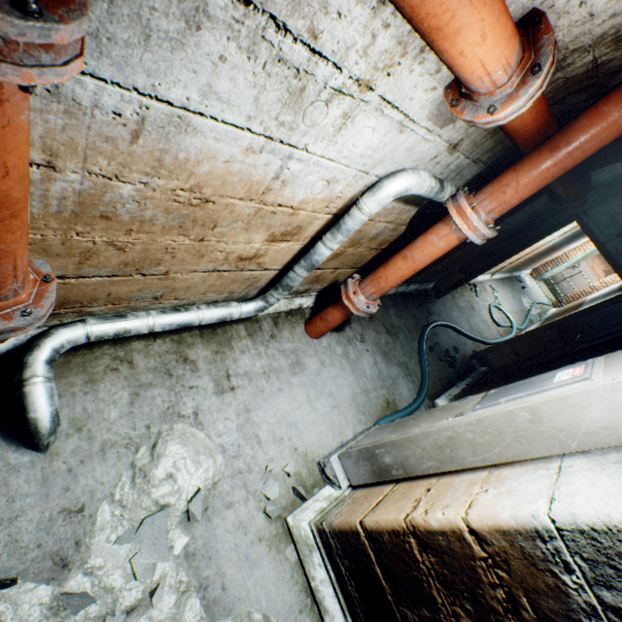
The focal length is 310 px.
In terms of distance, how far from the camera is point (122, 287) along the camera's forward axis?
1.73 meters

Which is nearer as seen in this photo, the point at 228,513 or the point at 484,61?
the point at 484,61

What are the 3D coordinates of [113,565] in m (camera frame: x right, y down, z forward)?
(-0.98, 1.25, 1.53)

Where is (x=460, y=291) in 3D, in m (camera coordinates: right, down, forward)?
(3.09, -0.41, 6.45)

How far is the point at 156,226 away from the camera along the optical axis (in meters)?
1.42

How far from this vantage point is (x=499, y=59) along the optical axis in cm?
109

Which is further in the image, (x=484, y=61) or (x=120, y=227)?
(x=120, y=227)

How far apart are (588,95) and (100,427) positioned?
11.2 feet

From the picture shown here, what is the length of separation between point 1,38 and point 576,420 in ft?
6.83

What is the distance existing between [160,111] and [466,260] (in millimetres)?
5104

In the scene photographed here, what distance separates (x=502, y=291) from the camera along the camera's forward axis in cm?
849

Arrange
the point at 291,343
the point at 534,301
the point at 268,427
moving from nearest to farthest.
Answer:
the point at 268,427, the point at 291,343, the point at 534,301

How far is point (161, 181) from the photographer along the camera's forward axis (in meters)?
1.21

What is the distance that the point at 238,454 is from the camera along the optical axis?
2168mm

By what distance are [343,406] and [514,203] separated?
6.94 ft

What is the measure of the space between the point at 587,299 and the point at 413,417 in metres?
10.3

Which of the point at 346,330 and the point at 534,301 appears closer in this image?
the point at 346,330

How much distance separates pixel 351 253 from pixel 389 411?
69.7 inches

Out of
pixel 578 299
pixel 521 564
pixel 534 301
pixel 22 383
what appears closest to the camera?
pixel 521 564

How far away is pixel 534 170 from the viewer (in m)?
1.73

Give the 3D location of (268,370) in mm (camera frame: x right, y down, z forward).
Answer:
(-360, 509, 2650)

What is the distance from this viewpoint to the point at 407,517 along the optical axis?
1.58m

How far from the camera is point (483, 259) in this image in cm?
491
